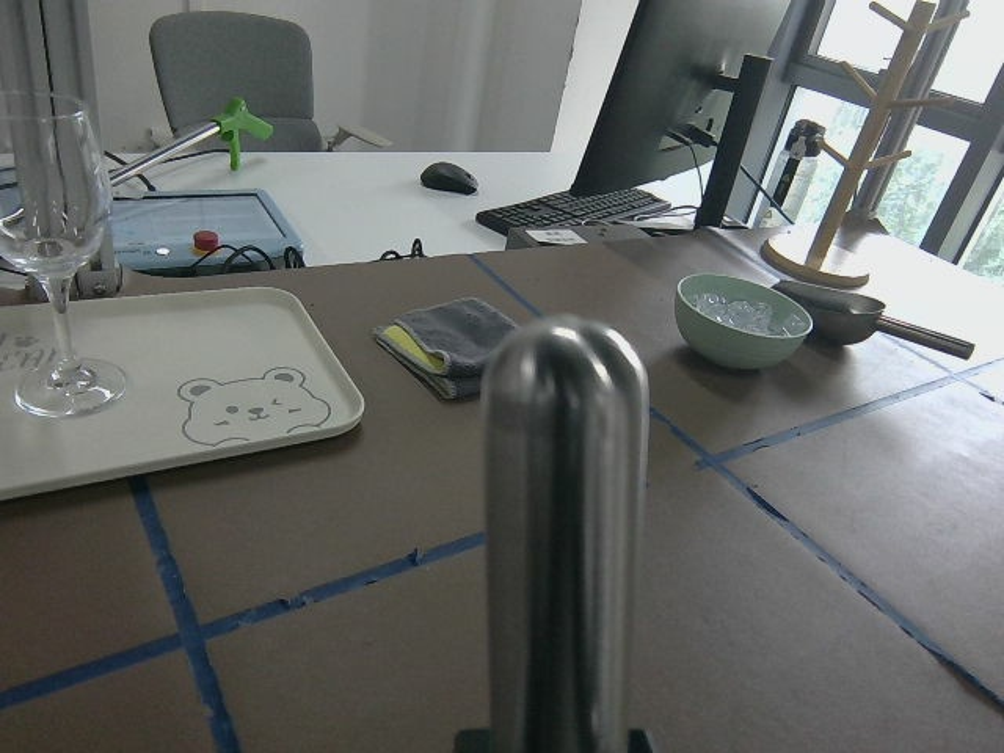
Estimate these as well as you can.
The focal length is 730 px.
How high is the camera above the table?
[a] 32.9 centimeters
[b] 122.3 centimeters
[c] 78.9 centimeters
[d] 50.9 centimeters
[a] 32.9 centimeters

